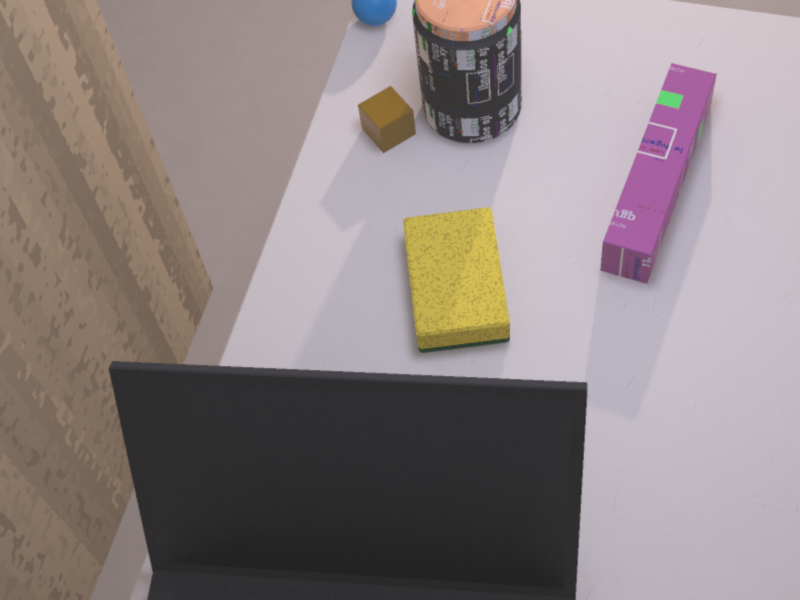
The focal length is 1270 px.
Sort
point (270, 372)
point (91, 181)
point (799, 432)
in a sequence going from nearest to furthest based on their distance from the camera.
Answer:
1. point (270, 372)
2. point (799, 432)
3. point (91, 181)

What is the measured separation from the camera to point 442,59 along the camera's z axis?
3.354 ft

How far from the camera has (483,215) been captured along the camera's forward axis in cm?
103.8

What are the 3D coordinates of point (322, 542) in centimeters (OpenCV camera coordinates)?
(-5.4, 16.9, 88.8)

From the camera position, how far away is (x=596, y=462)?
952 mm

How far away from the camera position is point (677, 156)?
103.5 cm

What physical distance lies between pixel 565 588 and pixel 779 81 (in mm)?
507

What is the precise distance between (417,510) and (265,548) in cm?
11.8

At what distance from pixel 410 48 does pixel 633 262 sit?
317mm

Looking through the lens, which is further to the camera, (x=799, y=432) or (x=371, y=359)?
(x=371, y=359)

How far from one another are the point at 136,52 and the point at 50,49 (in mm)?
891

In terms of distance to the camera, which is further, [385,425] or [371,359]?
[371,359]

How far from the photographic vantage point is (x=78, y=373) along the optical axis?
1.557 m

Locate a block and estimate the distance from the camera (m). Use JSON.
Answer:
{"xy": [387, 119], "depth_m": 1.092}

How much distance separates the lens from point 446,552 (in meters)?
0.878

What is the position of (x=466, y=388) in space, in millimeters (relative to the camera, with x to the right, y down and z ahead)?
(41, 55, 794)

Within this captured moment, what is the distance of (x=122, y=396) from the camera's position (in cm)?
83.3

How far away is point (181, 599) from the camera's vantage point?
2.994 feet
